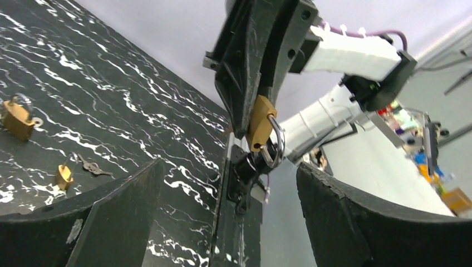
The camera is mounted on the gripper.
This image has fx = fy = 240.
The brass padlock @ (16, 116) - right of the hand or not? no
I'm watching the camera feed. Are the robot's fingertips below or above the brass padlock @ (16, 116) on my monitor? below
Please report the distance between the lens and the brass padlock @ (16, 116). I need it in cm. ~33.1 cm
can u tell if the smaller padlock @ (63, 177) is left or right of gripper left
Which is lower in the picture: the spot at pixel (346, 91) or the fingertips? the fingertips
